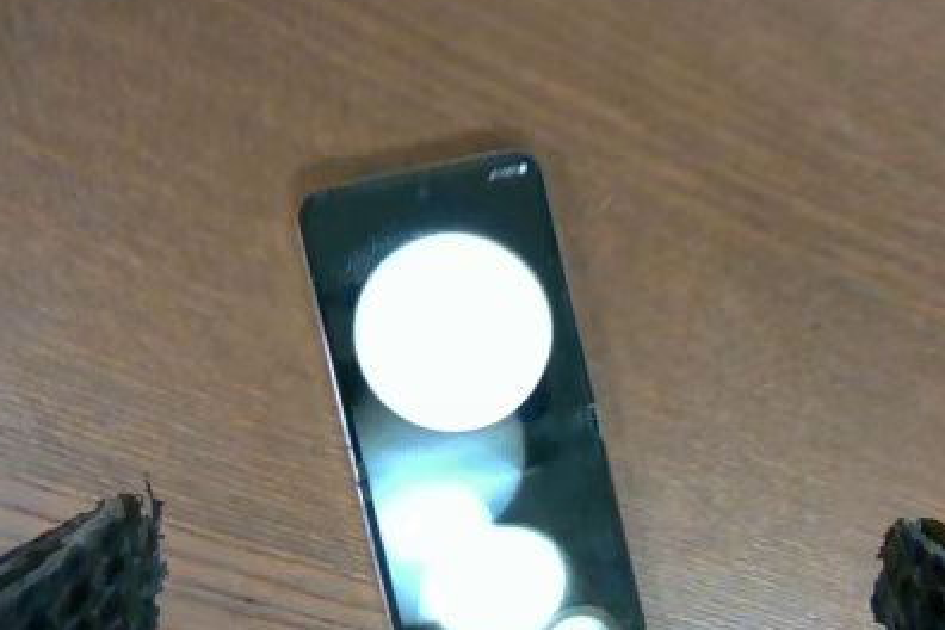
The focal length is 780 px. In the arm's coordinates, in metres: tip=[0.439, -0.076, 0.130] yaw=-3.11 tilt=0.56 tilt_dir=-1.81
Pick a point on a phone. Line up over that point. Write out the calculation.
Phone: pixel (452, 347)
Where the gripper would land: (458, 432)
Error right in the picture: about -0.002 m
Error up in the picture: about 0.025 m
Picture right, in the arm's axes = (cos(yaw), sin(yaw)) = (cos(-3.11), sin(-3.11)) = (-1.000, -0.032)
Picture up, in the arm's axes = (-sin(yaw), cos(yaw)) = (0.032, -1.000)
Move = error right * picture right + error up * picture up = -0.002 * (-1.000, -0.032) + 0.025 * (0.032, -1.000) = (0.003, -0.025) m
New position = tip + move = (0.439, -0.076) + (0.003, -0.025) = (0.442, -0.101) m
Distance to move = sqrt(0.003^2 + (-0.025)^2) = 0.025 m
Lined up already (within 0.02 m)? 0.025 >= 0.02, so no
